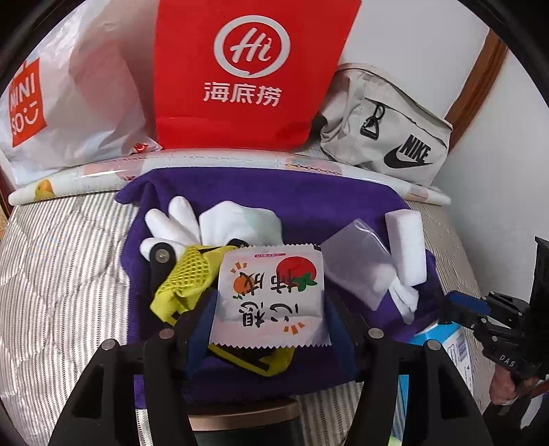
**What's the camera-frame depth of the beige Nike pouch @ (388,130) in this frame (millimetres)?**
272 mm

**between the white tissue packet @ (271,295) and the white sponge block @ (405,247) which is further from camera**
The white sponge block

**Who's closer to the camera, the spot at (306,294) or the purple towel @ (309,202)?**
The spot at (306,294)

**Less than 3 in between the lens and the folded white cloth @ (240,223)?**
No

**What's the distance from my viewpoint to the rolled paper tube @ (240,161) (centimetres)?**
22.2 cm

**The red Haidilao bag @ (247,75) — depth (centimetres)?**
19.5 cm

